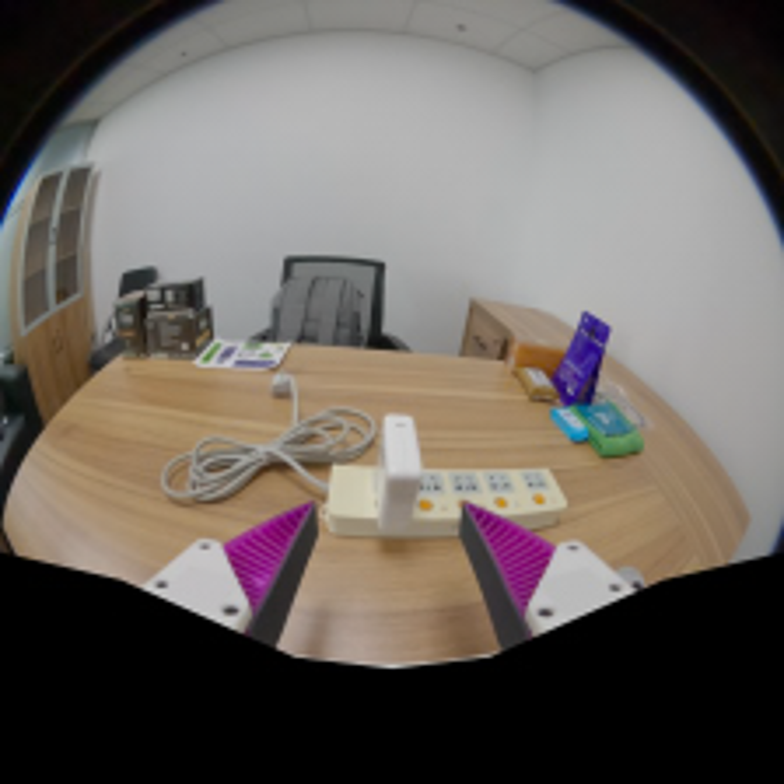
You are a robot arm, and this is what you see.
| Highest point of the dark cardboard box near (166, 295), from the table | 17 centimeters |
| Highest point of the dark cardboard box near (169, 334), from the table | 9 centimeters |
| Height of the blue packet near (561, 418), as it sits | 2 centimeters |
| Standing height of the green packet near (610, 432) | 3 centimeters |
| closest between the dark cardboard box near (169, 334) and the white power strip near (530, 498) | the white power strip |
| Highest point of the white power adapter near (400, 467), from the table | 11 centimeters |
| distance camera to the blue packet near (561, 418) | 49 centimeters |
